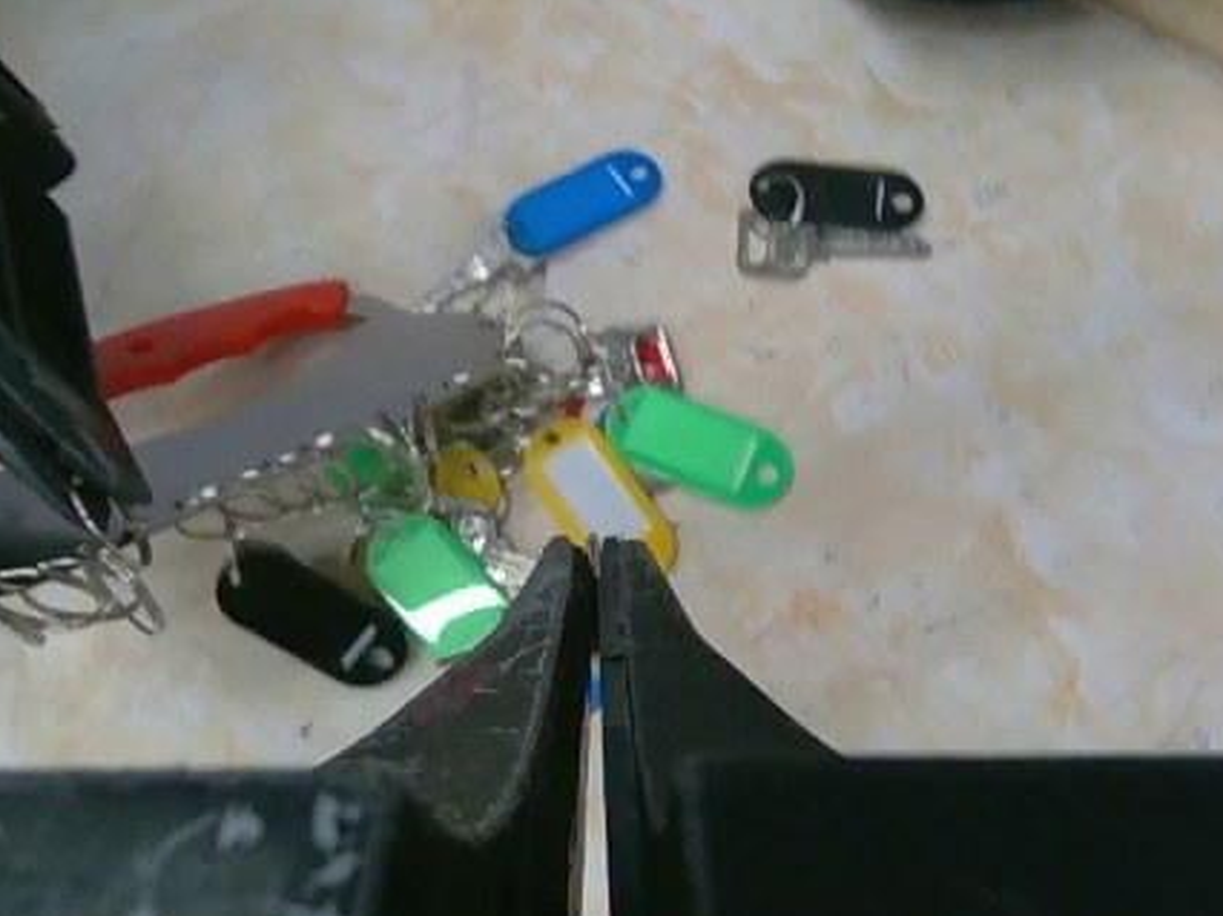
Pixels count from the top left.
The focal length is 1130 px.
Prompt: With the gripper camera fixed, should the red handle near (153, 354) be shifted right or left to centre it horizontally?
Response: right

Prompt: Someone wants to drag the green key near (670, 435) to the red handle. Do they drag it right or left in the picture?
Response: left

Prompt: What horizontal direction, left or right, takes the black-tagged key near (274, 598) to the green key near (670, 435) in this picture?
Response: right

Prompt: To bring the black-tagged key near (274, 598) to the blue-tagged key near (592, 196), should the robot move it toward the left or the right side of the image?
Response: right

Prompt: is a 4 cm opening between the fingers wide enough for the black-tagged key near (274, 598)? (Y/N)
Response: Y

Prompt: Is the measured width of the green key near (670, 435) below 1.1 cm? (Y/N)
Response: N

Prompt: Looking from the blue-tagged key near (592, 196) in the image, is the green key near (670, 435) up or down?
Response: down

Prompt: The black-tagged key near (274, 598) doesn't move. Which direction in the frame, up or down, does the green key near (670, 435) have to travel to reach it?
Response: down

